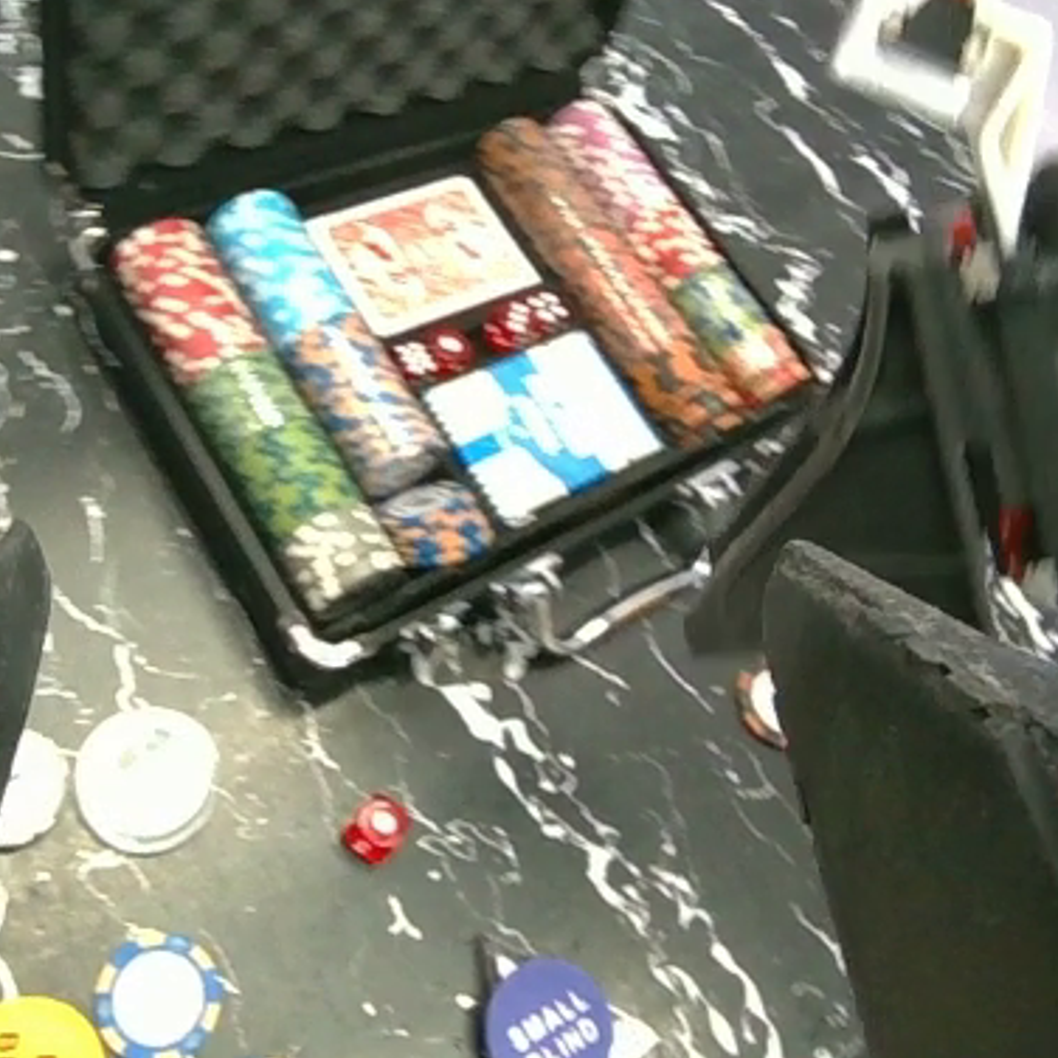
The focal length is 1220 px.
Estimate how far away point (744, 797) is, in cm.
49.3
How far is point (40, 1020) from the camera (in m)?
0.380
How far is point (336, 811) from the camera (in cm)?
44.3
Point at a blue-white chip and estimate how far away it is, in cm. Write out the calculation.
Location: (158, 980)
Edges: (96, 983), (218, 1018)
Size in the image = sqrt((218 - 96)^2 + (1018 - 983)^2) = 127 px
Physical size ≈ 4.1 cm
Depth = focal length * physical size / size in the image = 1220 * 4.1 / 127 = 39.4 cm
